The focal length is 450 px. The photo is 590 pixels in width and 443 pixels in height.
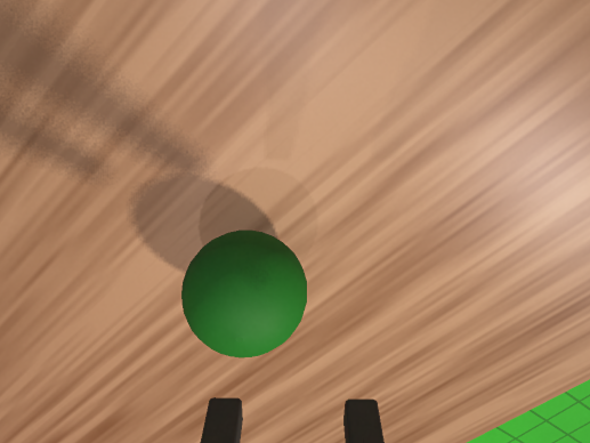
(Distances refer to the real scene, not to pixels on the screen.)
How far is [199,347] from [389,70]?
13.1 centimetres

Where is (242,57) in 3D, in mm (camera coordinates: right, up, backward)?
(-15, 46, -126)

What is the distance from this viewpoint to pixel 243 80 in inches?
5.11

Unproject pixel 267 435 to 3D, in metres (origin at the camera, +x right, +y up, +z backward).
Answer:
(-0.013, -0.103, -0.221)

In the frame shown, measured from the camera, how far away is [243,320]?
0.127 m

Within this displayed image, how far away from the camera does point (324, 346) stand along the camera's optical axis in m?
0.189

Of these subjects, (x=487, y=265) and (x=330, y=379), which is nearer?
(x=487, y=265)

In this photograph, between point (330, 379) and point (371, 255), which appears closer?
point (371, 255)

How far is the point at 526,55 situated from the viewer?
4.96 inches

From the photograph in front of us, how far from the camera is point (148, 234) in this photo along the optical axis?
158 millimetres

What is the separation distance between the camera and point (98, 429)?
217 mm

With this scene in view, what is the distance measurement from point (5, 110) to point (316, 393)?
6.37 inches

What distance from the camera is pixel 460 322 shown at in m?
0.182

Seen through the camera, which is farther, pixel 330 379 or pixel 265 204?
pixel 330 379

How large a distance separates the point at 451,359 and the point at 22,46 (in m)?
0.191

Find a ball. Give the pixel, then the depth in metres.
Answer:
[244,294], 0.127 metres

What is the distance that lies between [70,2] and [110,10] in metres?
0.010

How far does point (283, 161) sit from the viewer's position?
0.471 feet
